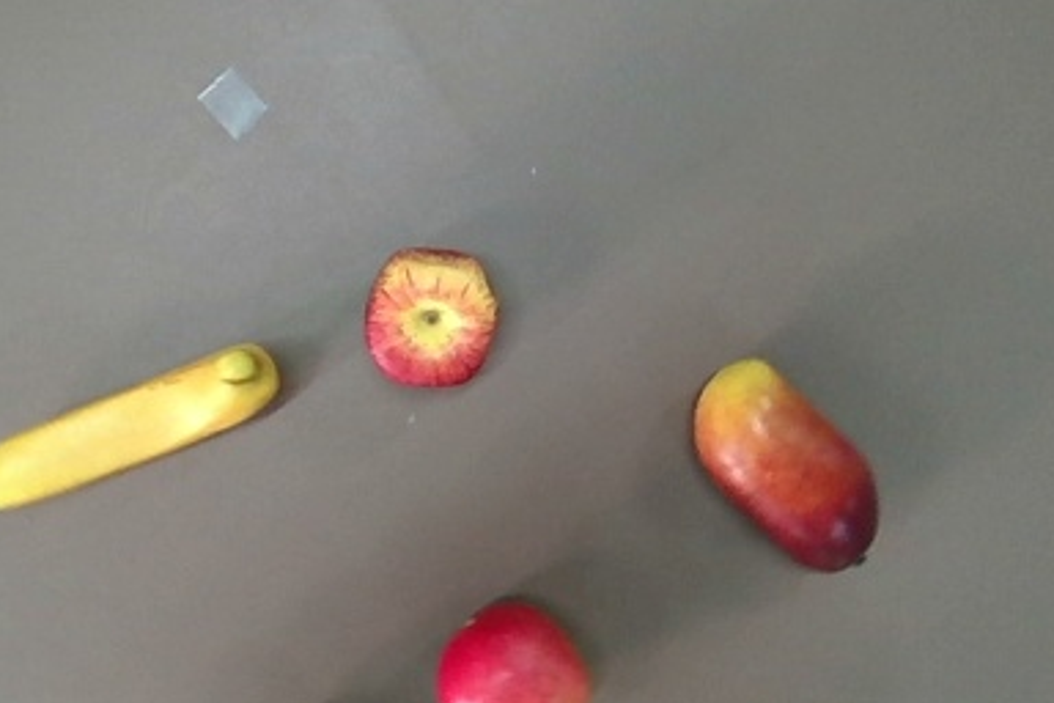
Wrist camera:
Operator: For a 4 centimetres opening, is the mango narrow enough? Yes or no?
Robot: No.
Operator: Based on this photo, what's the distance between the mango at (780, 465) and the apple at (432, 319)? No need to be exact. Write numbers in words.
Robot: Nineteen centimetres.
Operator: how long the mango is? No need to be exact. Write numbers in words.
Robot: Twelve centimetres.
